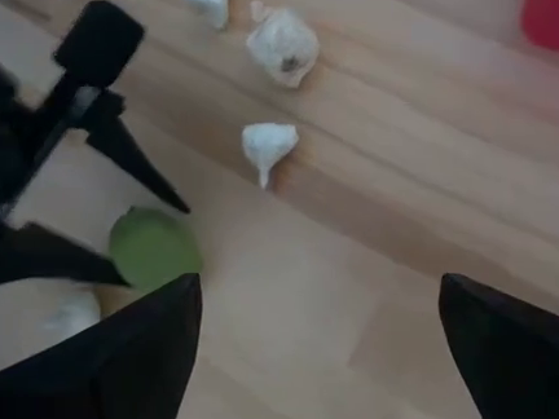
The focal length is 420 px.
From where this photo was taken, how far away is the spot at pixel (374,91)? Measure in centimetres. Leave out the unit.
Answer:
25.9
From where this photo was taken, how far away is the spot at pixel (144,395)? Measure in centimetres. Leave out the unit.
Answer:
7.3
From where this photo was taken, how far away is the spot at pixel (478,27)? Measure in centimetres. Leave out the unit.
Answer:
24.9
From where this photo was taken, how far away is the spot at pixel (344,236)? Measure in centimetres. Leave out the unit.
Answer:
25.2
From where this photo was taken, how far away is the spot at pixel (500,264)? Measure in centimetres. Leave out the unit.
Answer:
22.9
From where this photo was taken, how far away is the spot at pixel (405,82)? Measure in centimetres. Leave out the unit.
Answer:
25.5
